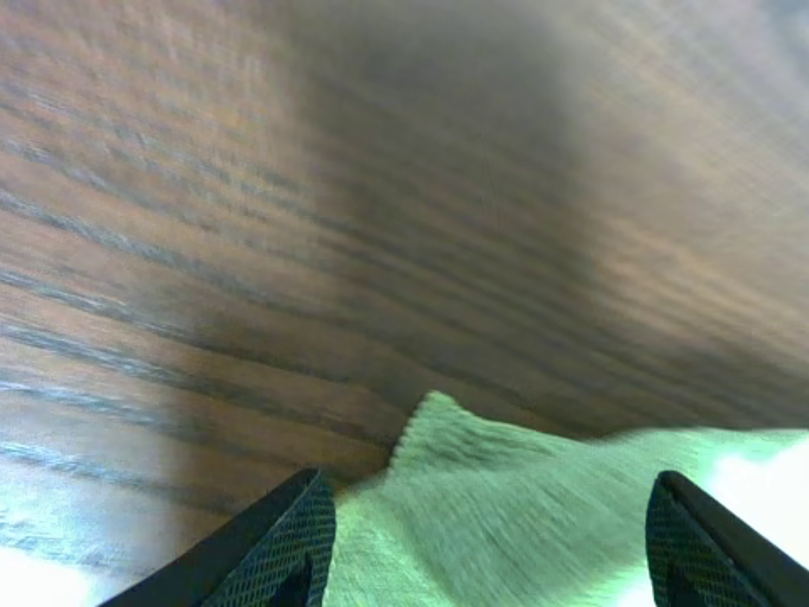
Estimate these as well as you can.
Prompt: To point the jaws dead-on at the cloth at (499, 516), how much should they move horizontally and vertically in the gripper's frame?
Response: Roughly 0.4cm to the right and 3.0cm down.

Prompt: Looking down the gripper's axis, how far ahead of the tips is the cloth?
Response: Looks like 2.3cm.

